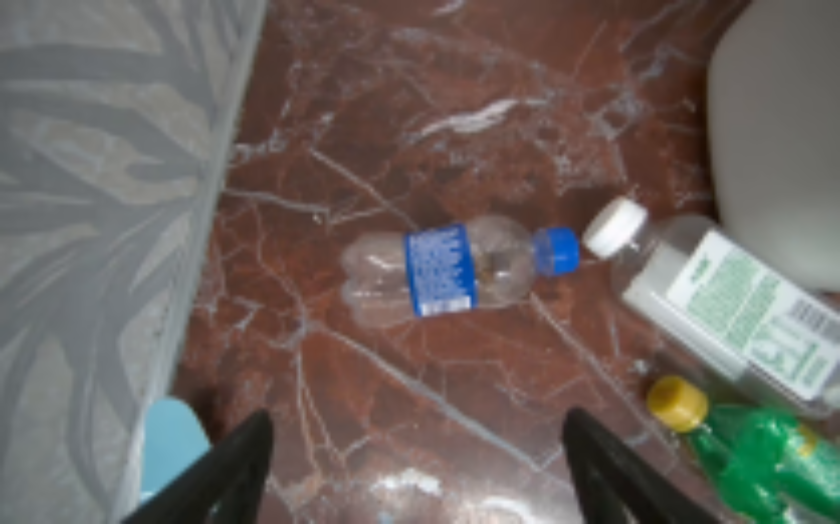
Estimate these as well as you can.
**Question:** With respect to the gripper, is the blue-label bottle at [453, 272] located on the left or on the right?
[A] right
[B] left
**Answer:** [A] right

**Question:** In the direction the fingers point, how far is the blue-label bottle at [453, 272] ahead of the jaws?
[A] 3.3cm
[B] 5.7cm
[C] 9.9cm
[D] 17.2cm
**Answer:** [C] 9.9cm

